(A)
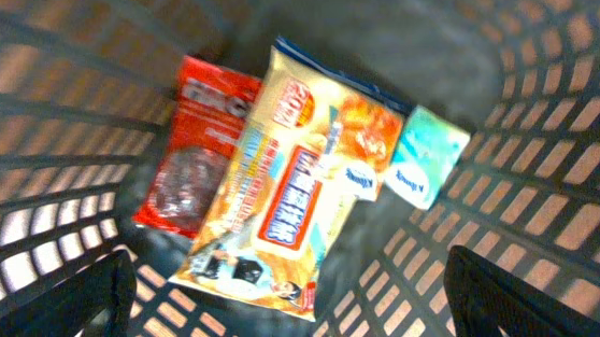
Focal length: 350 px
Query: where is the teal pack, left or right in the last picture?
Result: Right.
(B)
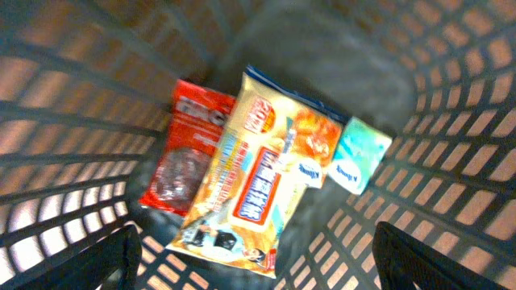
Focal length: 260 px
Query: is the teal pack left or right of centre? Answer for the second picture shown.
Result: Right.
